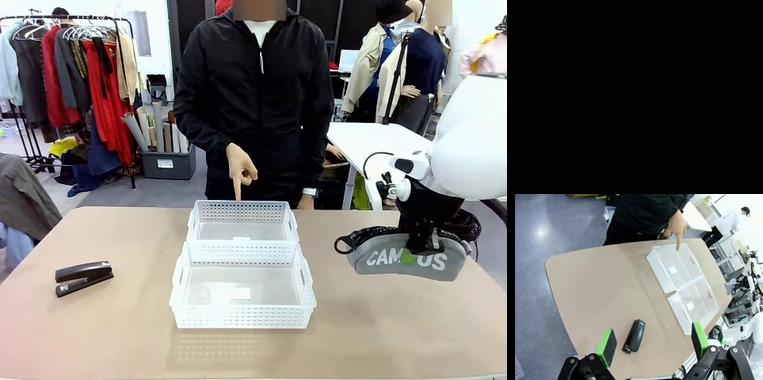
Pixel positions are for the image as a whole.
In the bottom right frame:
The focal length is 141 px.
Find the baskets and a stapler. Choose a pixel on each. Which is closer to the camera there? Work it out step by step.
Baskets: pixel (660, 269), depth ≈ 59.5 cm
Stapler: pixel (634, 335), depth ≈ 42.6 cm
Compare the depths: 42.6 < 59.5
Answer: stapler
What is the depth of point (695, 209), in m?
1.433
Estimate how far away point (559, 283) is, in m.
0.405
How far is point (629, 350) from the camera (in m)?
0.426
